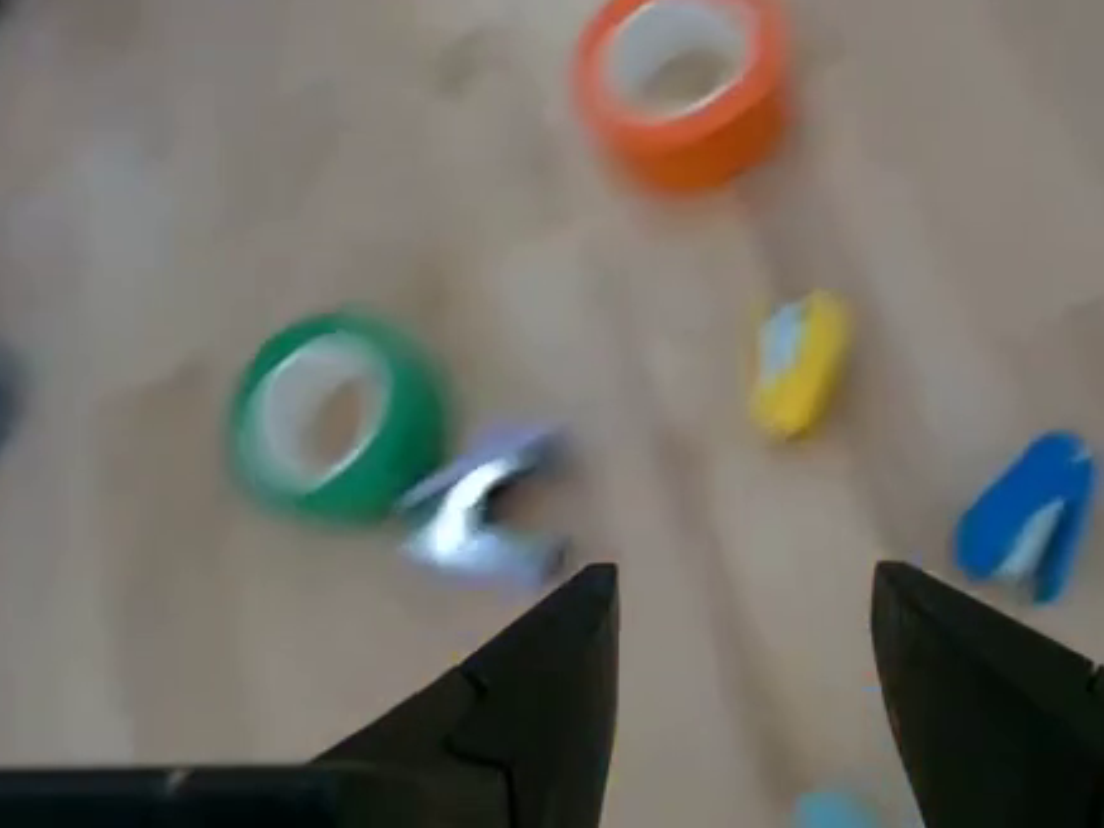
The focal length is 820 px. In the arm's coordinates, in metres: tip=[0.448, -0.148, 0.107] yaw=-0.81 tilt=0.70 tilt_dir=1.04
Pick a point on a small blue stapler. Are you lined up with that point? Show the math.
Small blue stapler: at (1026, 513)
Where the gripper would land if lowered straight down: (801, 648)
Gap right in the picture ≈ 0.054 m
Gap up in the picture ≈ 0.028 m
Picture right, in the arm's axes = (cos(yaw), sin(yaw)) = (cos(-0.81), sin(-0.81)) = (0.689, -0.724)
Picture up, in the arm's axes = (-sin(yaw), cos(yaw)) = (0.724, 0.689)
Move = gap right × picture right + gap up × picture up = 0.054 × (0.689, -0.724) + 0.028 × (0.724, 0.689) = (0.057, -0.020) m
Target = tip + move = (0.448, -0.148) + (0.057, -0.020) = (0.505, -0.168) m
Length of the move = √(0.057² + (-0.020)²) = 0.060 m
Lined up (within 0.02 m)? 0.060 ≥ 0.02, so no
